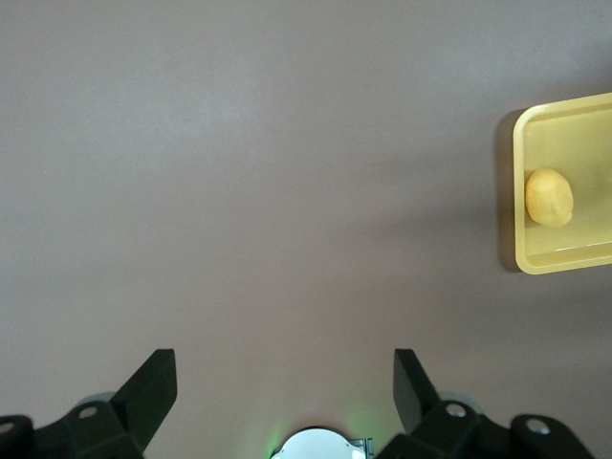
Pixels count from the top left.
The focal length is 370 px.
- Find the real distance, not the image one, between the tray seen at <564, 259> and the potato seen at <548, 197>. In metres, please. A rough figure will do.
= 0.12
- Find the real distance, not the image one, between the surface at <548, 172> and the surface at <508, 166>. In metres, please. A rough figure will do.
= 0.06
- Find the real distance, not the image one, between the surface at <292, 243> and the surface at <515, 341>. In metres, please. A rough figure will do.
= 0.43
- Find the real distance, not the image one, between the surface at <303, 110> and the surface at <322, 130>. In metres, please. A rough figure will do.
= 0.04
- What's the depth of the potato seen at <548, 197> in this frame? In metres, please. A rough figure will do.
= 0.55
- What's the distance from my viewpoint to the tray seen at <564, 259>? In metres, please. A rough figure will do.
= 0.60
